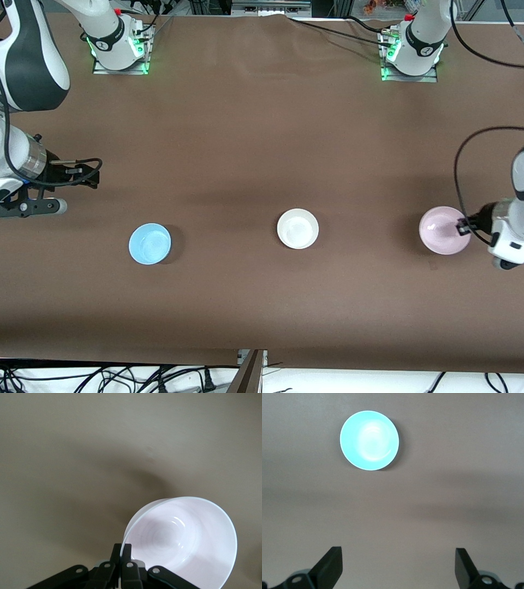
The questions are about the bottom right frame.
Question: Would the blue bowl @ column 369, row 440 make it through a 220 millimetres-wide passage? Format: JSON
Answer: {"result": true}

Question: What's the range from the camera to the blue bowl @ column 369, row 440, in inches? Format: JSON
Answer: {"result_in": 16.7}

